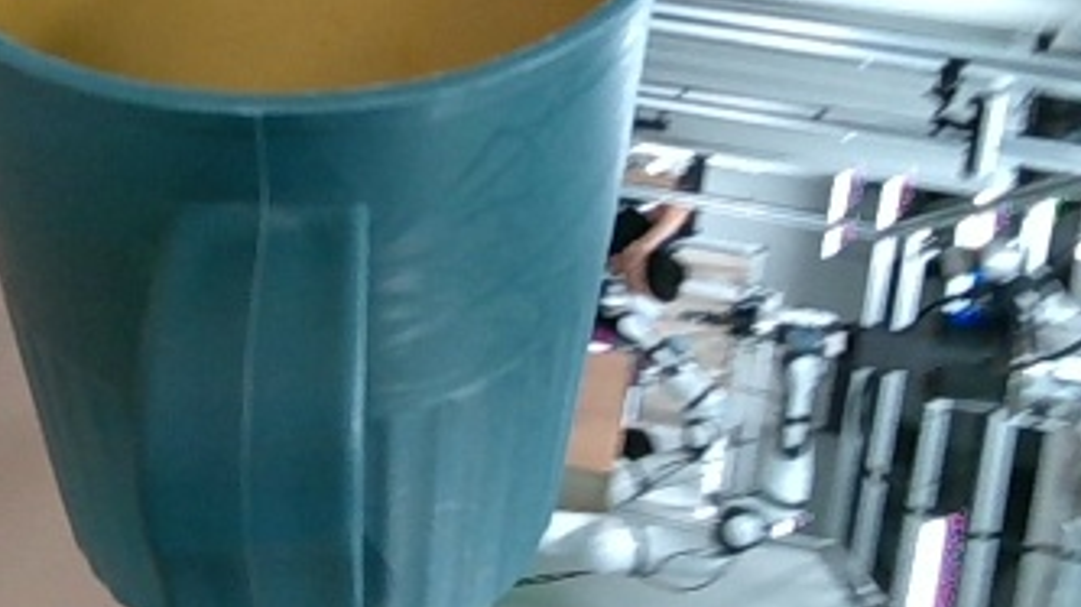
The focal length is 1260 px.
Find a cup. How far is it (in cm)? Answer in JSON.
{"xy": [287, 24], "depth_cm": 17.0}
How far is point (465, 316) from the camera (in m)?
0.12
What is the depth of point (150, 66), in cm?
16.7
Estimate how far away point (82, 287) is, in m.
0.12
